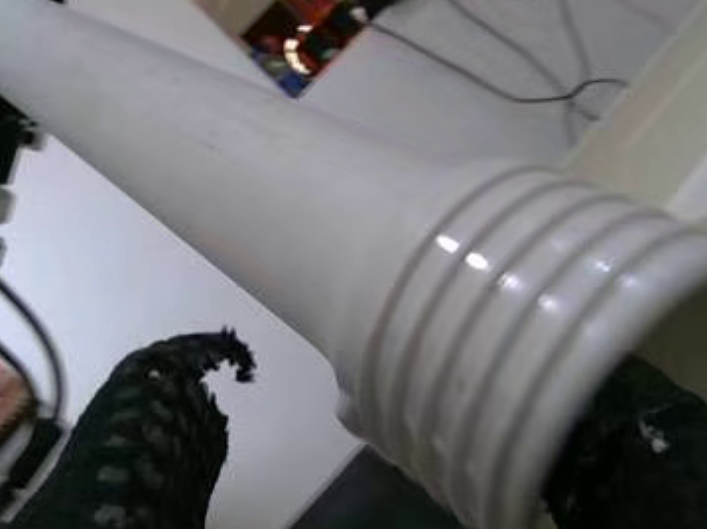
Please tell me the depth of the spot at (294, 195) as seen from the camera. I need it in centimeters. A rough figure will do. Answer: 10 cm
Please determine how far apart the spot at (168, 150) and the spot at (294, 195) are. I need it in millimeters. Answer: 35 mm
